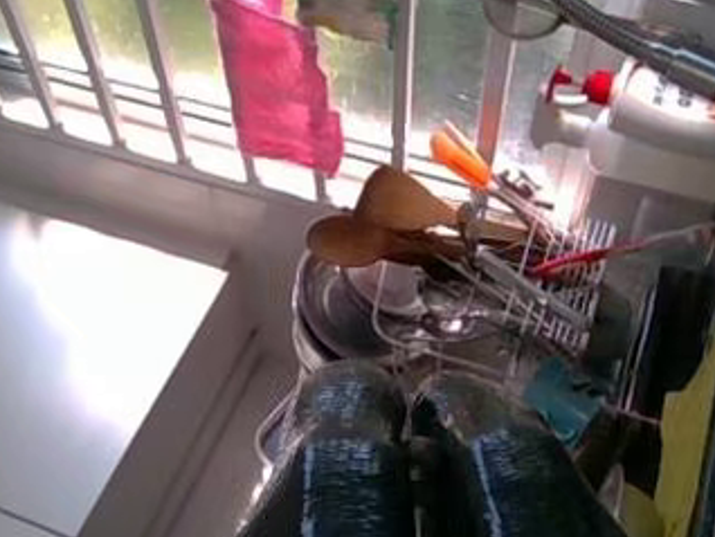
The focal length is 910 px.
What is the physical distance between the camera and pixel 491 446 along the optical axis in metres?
0.07

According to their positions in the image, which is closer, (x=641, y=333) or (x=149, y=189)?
(x=641, y=333)

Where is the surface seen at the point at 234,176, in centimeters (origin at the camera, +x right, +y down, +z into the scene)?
(-16.2, -11.9, 119.1)

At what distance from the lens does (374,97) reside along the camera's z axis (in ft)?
3.34

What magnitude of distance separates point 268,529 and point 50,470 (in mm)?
1122

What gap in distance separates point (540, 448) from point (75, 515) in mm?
1087

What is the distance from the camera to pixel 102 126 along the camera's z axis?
1263mm

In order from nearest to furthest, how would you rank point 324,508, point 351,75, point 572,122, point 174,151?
point 324,508
point 572,122
point 351,75
point 174,151

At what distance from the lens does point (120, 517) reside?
114.6cm

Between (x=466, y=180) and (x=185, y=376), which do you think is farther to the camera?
(x=185, y=376)

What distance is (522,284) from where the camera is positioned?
904mm

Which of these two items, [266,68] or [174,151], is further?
[174,151]

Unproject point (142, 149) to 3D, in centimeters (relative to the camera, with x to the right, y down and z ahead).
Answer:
(-29.3, -16.0, 122.9)

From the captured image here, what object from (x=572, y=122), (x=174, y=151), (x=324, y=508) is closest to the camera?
(x=324, y=508)

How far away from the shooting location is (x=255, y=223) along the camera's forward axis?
48.82 inches

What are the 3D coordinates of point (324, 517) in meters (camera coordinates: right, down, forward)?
(-0.002, 0.018, 0.063)

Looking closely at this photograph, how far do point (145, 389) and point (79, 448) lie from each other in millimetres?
111

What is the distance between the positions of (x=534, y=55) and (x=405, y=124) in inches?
6.96

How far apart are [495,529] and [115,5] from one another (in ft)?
3.70

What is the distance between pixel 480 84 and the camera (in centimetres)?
94.5

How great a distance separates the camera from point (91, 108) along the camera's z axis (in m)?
1.27

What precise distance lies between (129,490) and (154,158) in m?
0.44

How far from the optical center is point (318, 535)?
2.44 inches
